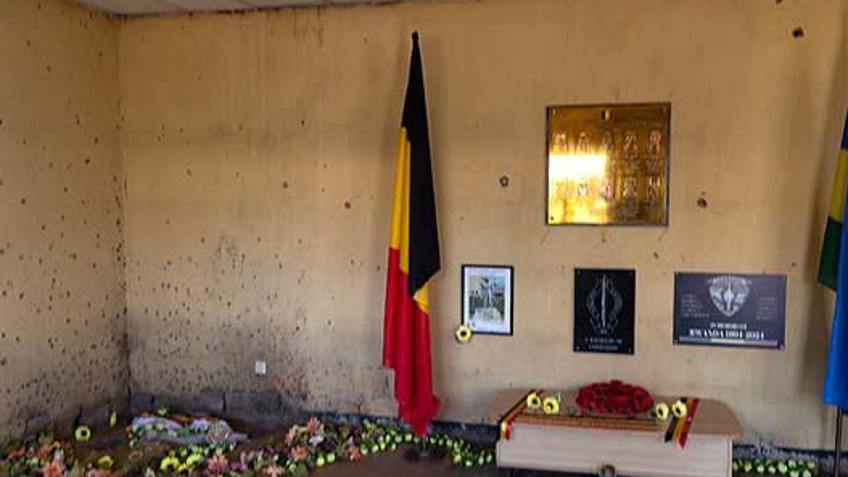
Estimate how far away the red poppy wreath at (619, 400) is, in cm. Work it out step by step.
Edge pixels: (576, 394), (654, 401)
True span: about 40.1 cm
Span in the image = sqrt((654 - 576)^2 + (401 - 394)^2) = 78 px
Focal length: about 630 px
Depth = focal length * true span / span in the image = 630 * 40.1 / 78 = 323.9 cm
